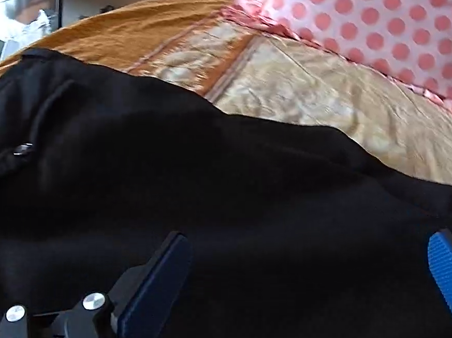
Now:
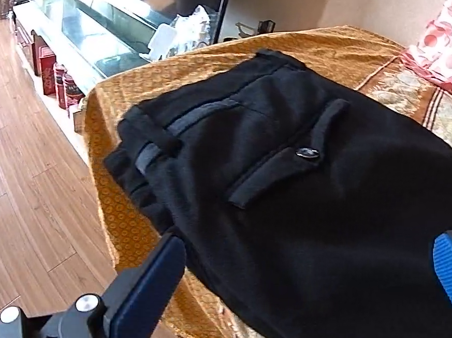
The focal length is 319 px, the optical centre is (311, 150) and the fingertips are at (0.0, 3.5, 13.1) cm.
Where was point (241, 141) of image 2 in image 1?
out of view
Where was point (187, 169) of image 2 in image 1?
out of view
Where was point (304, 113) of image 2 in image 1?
[34, 108]
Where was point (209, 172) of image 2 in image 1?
out of view
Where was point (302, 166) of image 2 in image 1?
[11, 165]
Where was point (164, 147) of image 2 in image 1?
out of view
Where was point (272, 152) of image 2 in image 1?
out of view
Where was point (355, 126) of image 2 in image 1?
[79, 106]
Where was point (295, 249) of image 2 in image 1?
[5, 249]
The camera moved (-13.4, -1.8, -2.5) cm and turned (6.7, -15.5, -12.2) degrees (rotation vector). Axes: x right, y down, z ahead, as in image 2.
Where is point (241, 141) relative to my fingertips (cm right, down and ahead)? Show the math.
In image 1: out of view, so can't triangulate
Estimated depth ~ 19.6 cm
Right of the camera = (x - centre x) * depth / focal length = (241 - 311) * 19.6 / 319 = -4.3 cm
Down from the camera = (y - centre y) * depth / focal length = (141 - 150) * 19.6 / 319 = -0.6 cm
From the fingertips = (right, down, depth) - fingertips = (-4.3, -0.6, 19.6) - (0.0, 3.5, 13.1) = (-4.3, -4.1, 6.5) cm
Between the fingers? no
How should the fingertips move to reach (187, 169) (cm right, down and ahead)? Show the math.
In image 1: out of view, so can't triangulate
Estimated depth ~ 16.6 cm
Right of the camera ~ -6.8 cm
Down from the camera ~ 1.1 cm
From the fingertips = (right, down, depth) - fingertips = (-6.8, 1.1, 16.6) - (0.0, 3.5, 13.1) = (-6.8, -2.4, 3.5) cm
Between the fingers? no
